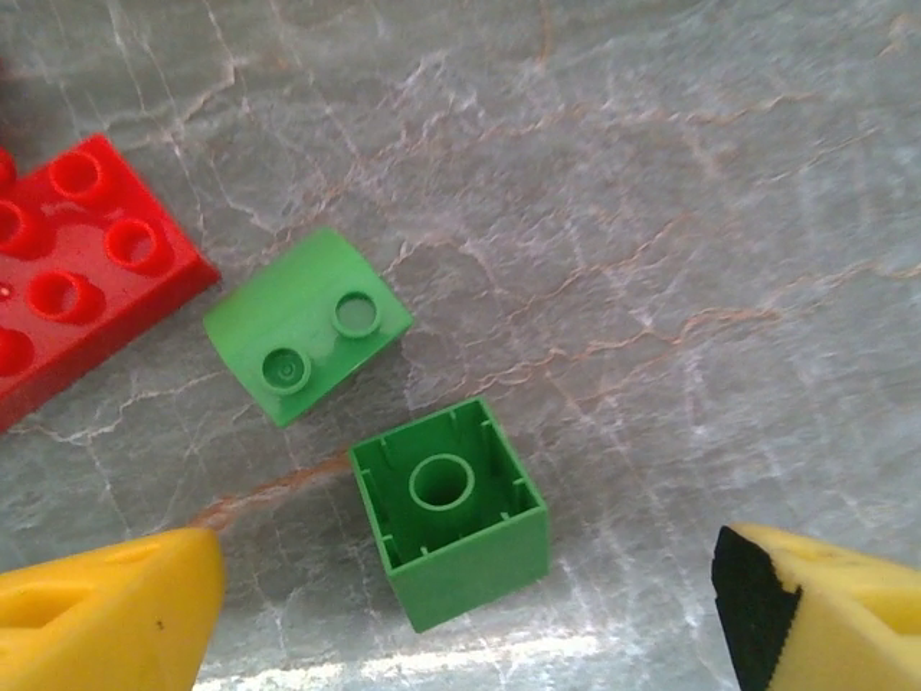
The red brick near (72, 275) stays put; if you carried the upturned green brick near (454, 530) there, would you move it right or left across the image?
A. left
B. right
A
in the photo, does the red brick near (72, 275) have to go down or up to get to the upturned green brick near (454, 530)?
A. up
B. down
B
